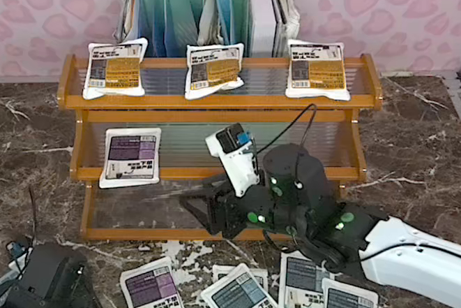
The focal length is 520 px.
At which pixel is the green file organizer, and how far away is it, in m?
(255, 8), 0.976 m
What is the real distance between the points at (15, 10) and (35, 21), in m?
0.046
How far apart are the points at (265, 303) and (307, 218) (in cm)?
31.1
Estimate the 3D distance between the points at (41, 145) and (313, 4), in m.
0.663
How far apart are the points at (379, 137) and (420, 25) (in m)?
0.277
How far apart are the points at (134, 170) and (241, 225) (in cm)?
22.6
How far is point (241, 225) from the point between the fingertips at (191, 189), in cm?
10.4
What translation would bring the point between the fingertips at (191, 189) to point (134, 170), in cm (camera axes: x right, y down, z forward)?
-9.4, -2.2, 7.8
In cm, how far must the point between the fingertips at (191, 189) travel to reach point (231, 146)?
13.1
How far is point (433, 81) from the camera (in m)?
1.232
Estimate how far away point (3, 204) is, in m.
1.026
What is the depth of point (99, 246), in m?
0.964
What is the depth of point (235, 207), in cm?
70.7
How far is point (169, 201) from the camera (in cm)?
102.4
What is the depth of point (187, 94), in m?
0.789
